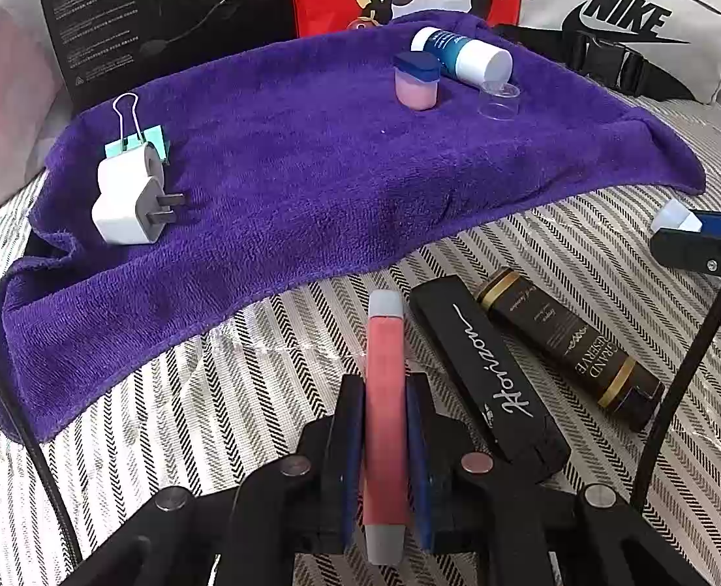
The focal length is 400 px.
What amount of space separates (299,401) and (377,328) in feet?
0.118

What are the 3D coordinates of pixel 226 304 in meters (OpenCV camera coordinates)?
(-0.050, 0.004, 0.145)

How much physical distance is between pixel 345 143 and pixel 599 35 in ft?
1.058

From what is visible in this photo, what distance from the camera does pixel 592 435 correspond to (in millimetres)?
111

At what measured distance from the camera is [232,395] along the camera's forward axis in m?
0.132

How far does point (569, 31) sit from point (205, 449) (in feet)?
1.421

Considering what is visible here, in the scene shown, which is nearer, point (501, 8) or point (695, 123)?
point (695, 123)

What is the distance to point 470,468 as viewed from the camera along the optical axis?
0.247 feet

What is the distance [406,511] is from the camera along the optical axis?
0.323ft

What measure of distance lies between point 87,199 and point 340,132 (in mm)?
156

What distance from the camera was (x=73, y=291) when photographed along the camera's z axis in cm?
11.6

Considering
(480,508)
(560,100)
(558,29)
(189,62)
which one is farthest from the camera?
(558,29)

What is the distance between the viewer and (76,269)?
0.477 ft

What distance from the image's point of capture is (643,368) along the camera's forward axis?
0.113m

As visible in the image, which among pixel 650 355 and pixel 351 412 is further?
pixel 650 355

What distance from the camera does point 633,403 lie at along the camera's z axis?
0.349 ft

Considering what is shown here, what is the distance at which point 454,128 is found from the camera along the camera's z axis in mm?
222

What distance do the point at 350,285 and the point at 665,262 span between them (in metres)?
0.150

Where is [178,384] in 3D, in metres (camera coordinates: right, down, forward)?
(-0.067, 0.034, 0.134)

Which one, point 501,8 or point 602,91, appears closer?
point 602,91

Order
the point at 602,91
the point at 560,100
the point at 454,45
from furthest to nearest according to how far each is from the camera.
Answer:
the point at 454,45 > the point at 560,100 > the point at 602,91

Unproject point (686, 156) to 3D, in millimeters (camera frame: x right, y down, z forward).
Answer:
(198, -83, 174)

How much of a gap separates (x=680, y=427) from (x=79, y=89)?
0.442 metres
